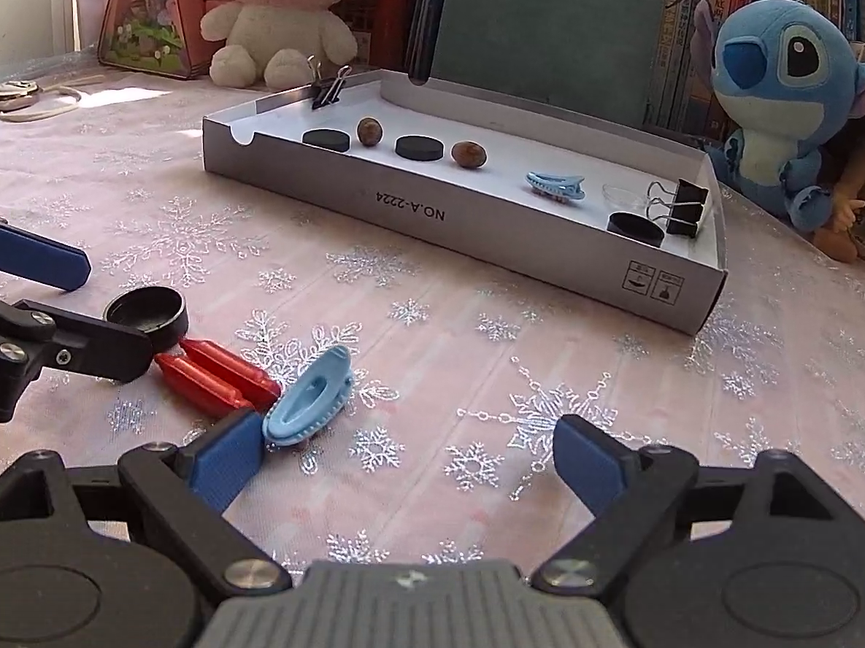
### Could you tell me the width of the blue hair clip seen at (320,393), in mm? Roughly is fine.
16 mm

### Between the blue plush seen at (782,70) and the blue hair clip seen at (320,393), what's closest to the camera?
(A) the blue hair clip
(B) the blue plush
(A) the blue hair clip

